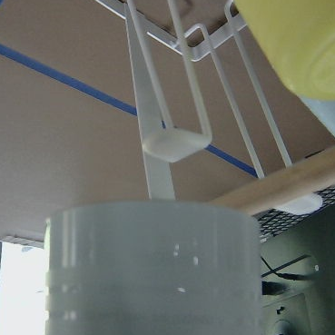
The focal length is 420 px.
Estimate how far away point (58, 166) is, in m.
0.494
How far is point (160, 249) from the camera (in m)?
0.099
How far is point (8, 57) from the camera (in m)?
0.335
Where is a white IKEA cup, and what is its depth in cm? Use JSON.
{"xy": [152, 289], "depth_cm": 9.8}
